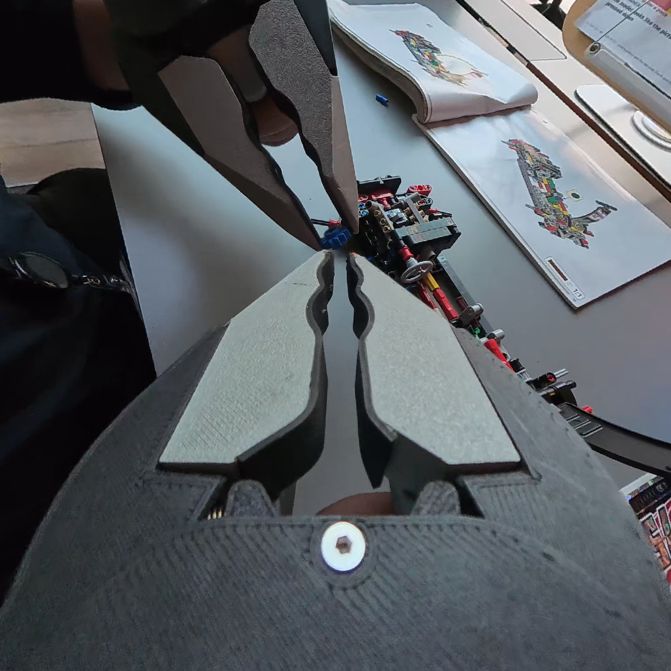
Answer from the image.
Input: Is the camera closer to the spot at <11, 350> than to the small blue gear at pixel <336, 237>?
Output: No.
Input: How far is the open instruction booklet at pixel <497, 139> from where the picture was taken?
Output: 0.400 m.
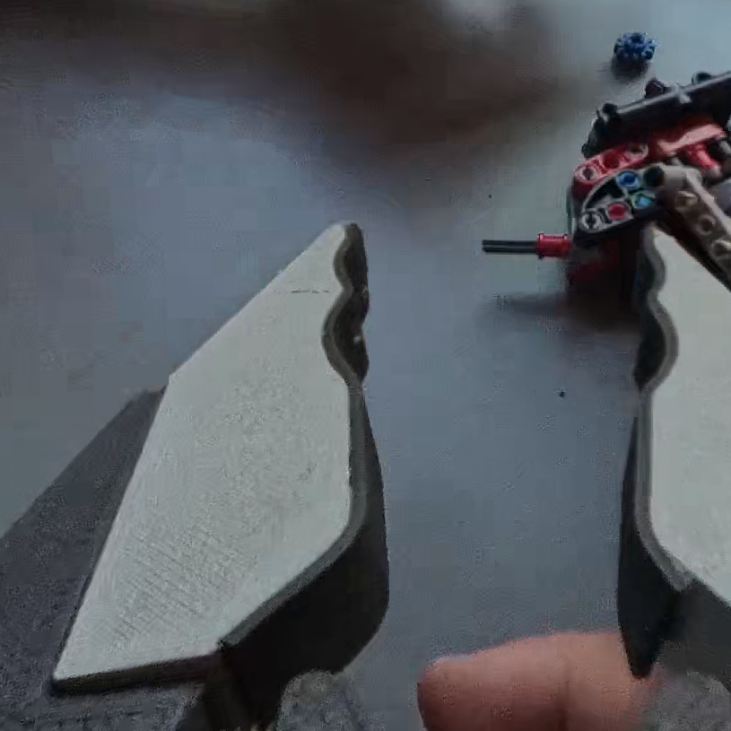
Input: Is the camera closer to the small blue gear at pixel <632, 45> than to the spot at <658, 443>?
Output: No.
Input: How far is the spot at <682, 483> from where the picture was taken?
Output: 0.076 m.
